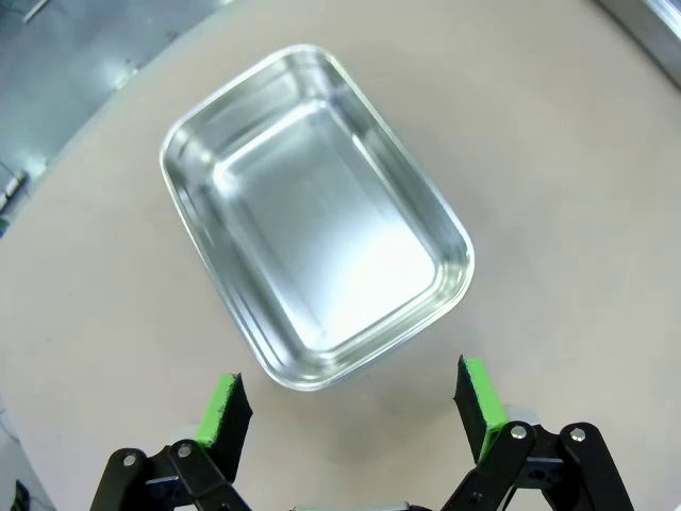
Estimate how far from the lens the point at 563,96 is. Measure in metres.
Roughly 0.248 m from the viewpoint.
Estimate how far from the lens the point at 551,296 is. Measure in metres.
Roughly 0.234 m from the viewpoint.
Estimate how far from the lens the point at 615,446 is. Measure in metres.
Roughly 0.212 m from the viewpoint.
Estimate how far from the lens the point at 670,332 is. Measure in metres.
Roughly 0.216 m from the viewpoint.
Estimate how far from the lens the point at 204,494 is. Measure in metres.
Roughly 0.076 m from the viewpoint.
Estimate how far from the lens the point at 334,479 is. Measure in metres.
Roughly 0.238 m from the viewpoint.
